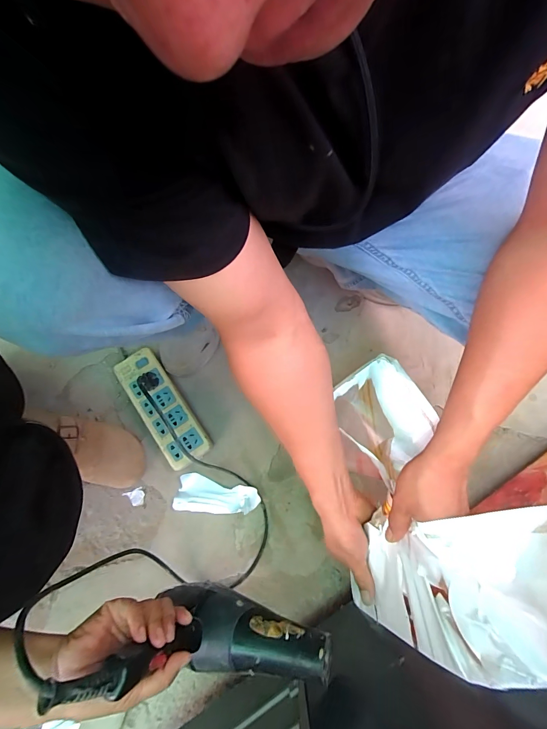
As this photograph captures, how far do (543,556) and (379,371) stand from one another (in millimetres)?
277

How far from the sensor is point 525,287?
0.287 m

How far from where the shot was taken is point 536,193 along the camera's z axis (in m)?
0.273

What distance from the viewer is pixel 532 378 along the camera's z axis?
303 mm

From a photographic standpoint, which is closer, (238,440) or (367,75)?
(367,75)

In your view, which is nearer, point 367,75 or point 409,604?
point 367,75

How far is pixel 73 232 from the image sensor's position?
0.693ft

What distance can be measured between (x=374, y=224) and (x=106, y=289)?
0.750 feet

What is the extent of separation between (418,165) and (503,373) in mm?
203

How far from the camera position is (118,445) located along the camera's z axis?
0.580 meters

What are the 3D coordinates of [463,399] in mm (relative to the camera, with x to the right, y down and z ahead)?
(195, 36, 335)

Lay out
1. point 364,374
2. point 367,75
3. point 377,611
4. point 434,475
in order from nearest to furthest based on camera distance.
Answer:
point 367,75 < point 434,475 < point 377,611 < point 364,374

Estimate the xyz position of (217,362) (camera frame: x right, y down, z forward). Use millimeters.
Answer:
(-109, -4, 643)

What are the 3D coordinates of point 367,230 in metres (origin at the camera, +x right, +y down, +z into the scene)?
(0.086, -0.123, 0.298)

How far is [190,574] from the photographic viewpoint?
1.796ft

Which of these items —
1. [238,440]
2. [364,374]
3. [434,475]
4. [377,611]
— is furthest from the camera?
[238,440]

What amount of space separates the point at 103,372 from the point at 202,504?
313 millimetres

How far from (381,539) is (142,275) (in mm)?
402

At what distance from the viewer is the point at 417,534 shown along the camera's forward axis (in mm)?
348

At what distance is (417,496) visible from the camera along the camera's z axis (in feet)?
1.140

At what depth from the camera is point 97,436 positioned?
1.855 feet

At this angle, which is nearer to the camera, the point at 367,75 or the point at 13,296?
the point at 367,75

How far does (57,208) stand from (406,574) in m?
0.464
